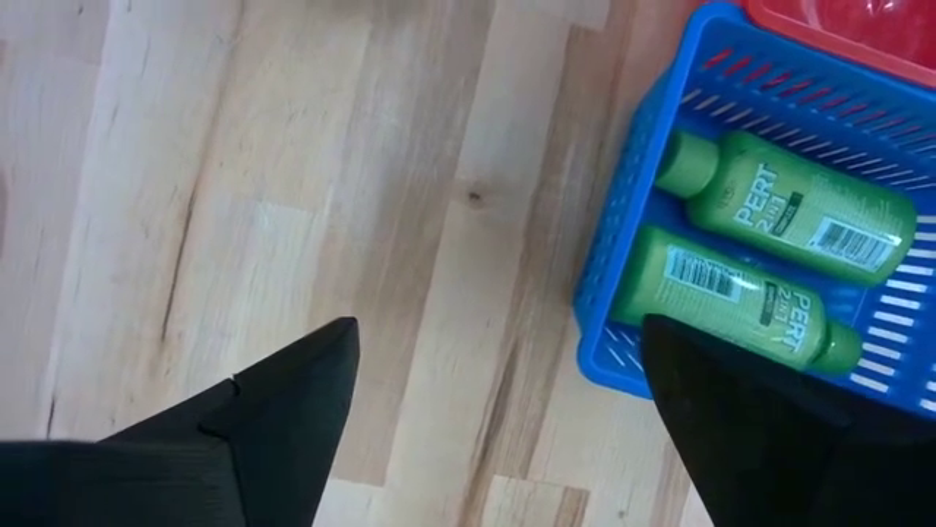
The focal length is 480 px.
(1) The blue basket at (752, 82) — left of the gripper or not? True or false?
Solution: False.
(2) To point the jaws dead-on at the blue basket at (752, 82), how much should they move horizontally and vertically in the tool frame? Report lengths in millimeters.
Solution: Move the gripper 84 mm right and 56 mm up.
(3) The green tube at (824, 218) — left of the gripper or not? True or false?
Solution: False.
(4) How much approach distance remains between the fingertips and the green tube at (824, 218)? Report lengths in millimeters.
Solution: Around 68 mm forward.
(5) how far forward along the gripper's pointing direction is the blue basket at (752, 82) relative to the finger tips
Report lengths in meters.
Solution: It's 0.070 m.
